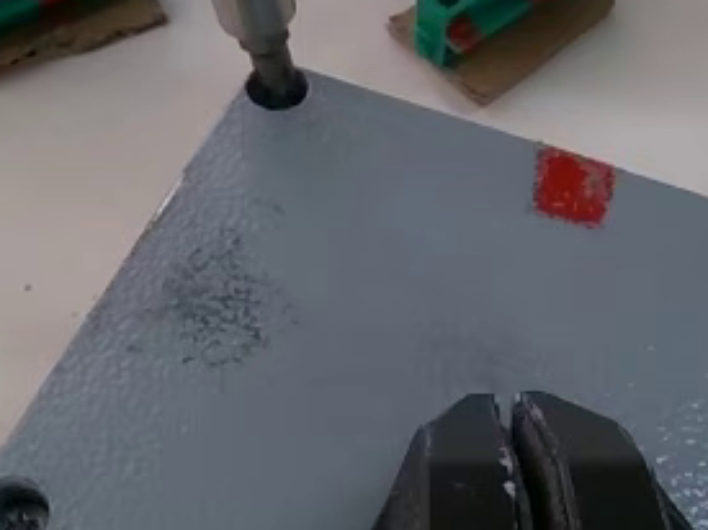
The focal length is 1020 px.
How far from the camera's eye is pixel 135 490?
98 mm

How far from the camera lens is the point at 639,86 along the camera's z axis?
0.688 feet

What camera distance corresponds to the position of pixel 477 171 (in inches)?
4.84

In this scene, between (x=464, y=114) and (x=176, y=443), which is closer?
(x=176, y=443)

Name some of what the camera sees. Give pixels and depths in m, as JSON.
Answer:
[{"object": "lid", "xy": [436, 356], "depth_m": 0.108}]

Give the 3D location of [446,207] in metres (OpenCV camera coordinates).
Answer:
(0.011, -0.007, 0.120)

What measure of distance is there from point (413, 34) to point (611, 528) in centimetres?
15.4

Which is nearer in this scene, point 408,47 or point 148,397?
point 148,397

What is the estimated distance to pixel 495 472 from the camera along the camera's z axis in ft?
0.258

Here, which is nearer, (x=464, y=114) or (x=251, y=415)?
(x=251, y=415)

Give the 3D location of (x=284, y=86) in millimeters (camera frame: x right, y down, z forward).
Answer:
(-8, -22, 126)

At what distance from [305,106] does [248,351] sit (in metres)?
0.035

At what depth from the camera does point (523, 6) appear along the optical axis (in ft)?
0.677

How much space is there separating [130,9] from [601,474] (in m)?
0.165

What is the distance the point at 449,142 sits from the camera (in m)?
0.125

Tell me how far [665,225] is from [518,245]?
0.72 inches

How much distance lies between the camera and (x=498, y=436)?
8.7 cm

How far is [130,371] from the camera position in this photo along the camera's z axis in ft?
0.348
